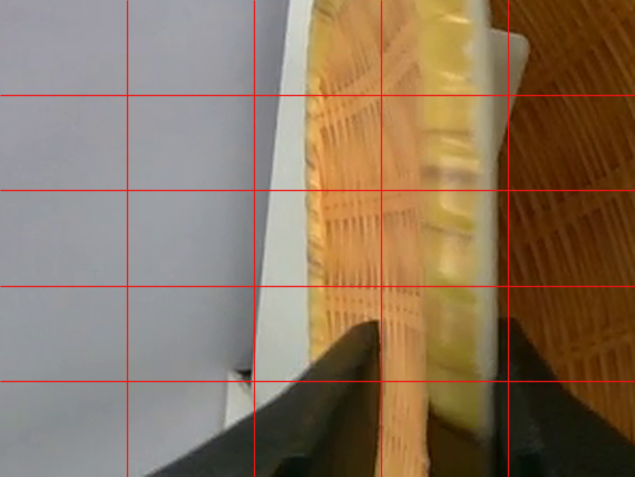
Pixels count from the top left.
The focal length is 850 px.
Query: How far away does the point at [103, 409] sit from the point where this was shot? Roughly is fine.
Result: About 66 centimeters from the camera.
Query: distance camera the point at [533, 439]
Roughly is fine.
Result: Maybe 9 centimeters.
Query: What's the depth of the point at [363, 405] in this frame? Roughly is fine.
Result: That's 13 centimeters.
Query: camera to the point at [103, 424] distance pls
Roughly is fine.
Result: 66 centimeters or so.
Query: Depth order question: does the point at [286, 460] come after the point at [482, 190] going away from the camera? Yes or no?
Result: No.
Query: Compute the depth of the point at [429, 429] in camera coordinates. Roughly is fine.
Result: Maybe 12 centimeters.
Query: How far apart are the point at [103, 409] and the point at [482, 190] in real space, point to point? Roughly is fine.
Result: 59 centimeters
